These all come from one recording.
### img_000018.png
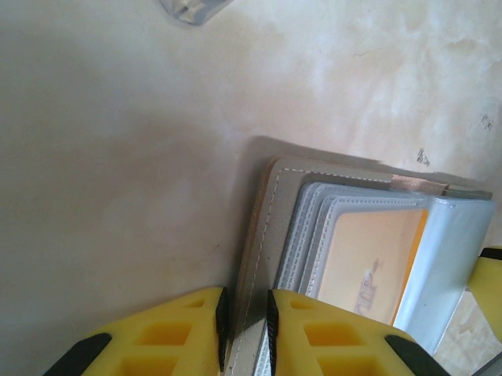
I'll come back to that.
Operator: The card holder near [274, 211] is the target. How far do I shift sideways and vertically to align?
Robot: You'd go 0.007 metres to the right and 0.028 metres up.
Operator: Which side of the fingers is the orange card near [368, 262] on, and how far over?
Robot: That's 0.047 metres to the right.
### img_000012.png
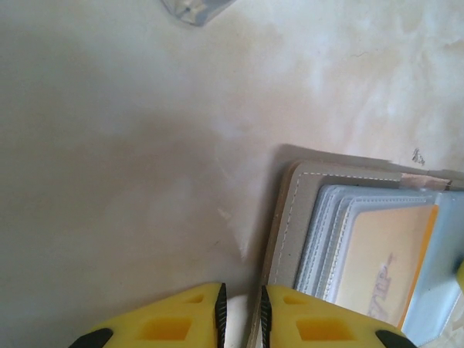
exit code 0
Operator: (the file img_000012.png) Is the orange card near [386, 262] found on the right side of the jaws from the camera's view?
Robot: Yes
